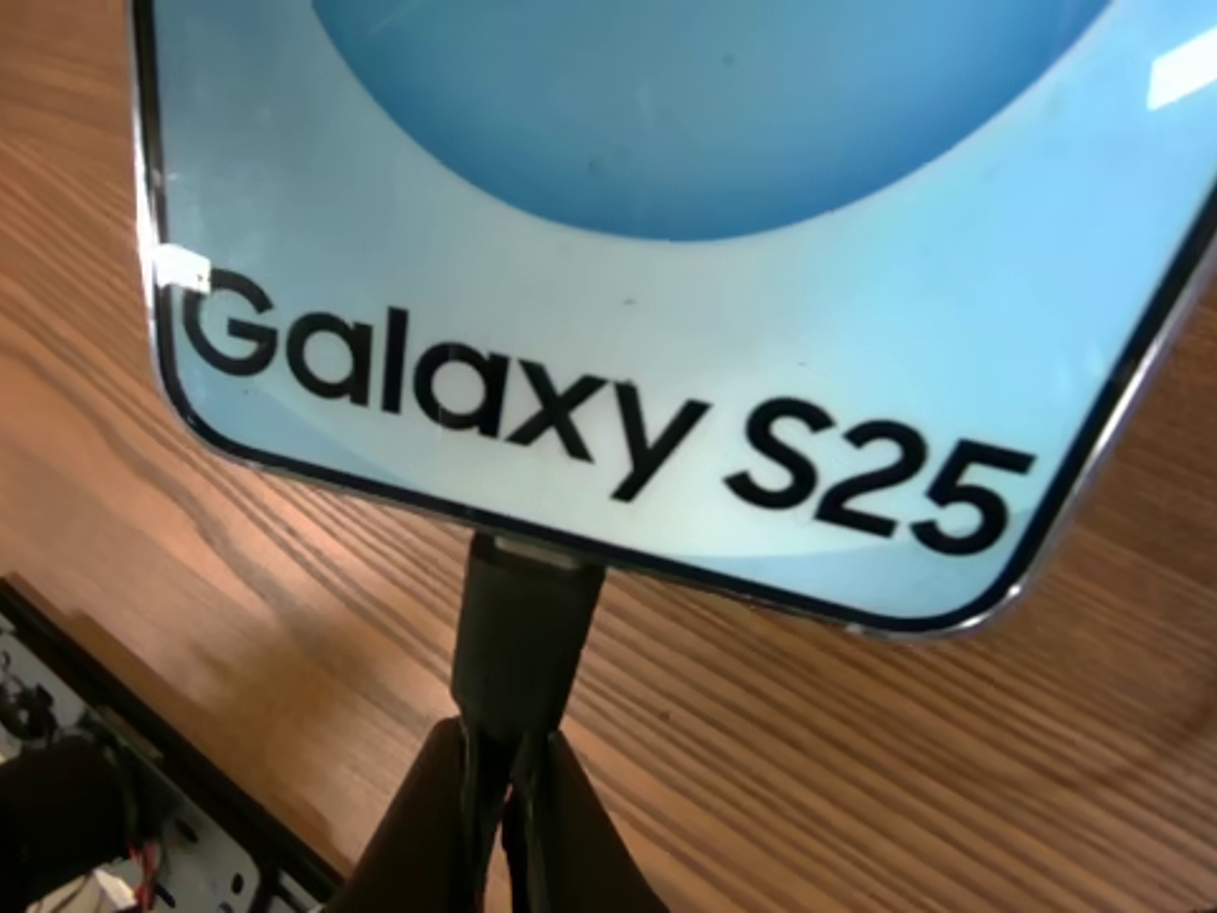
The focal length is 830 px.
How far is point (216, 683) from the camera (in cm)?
39.3
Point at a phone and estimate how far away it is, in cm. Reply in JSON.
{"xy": [690, 287], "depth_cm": 5.5}
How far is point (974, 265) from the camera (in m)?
0.049
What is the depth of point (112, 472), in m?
0.416
